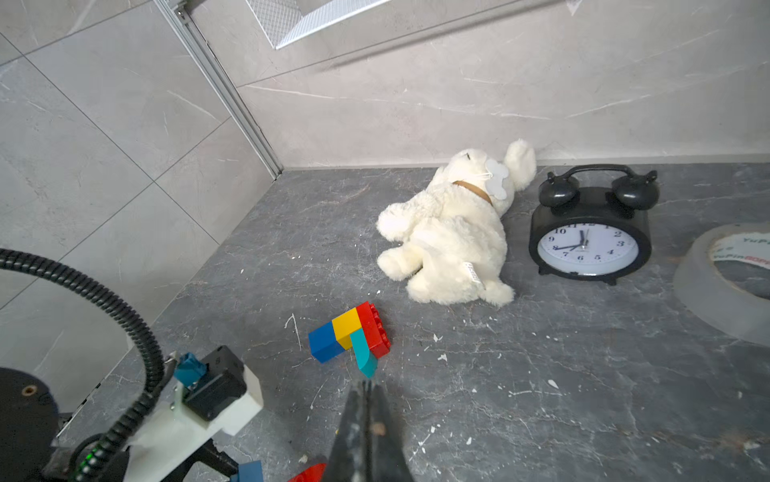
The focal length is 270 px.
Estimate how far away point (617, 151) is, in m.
0.418
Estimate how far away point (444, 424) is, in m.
0.285
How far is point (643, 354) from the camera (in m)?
0.263
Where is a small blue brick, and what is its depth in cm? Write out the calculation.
Position in the image: (325, 345)
Endpoints: (317, 329), (331, 358)
Span in pixels = √((331 - 317)² + (358 - 329)²) = 32 px
Actual span ≈ 4.2 cm
Distance = focal length × actual span / span in pixels = 270 × 4.2 / 32 = 35.4 cm
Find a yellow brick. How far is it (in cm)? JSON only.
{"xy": [346, 323], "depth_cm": 36.6}
